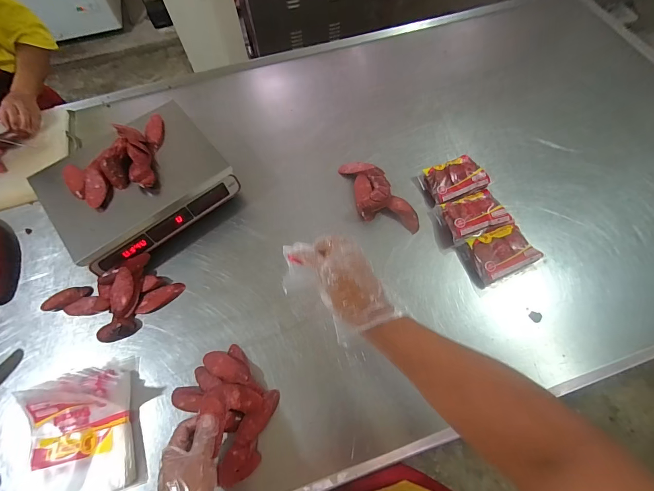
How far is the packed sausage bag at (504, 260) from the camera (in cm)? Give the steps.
Opposite edges: (464, 269), (526, 239)
Actual span ≈ 14.6 cm
Span in pixels = √((526 - 464)² + (269 - 239)²) = 69 px
Focal length ≈ 320 px
Depth = focal length · actual span / span in pixels = 320 · 14.6 / 69 = 67.7 cm
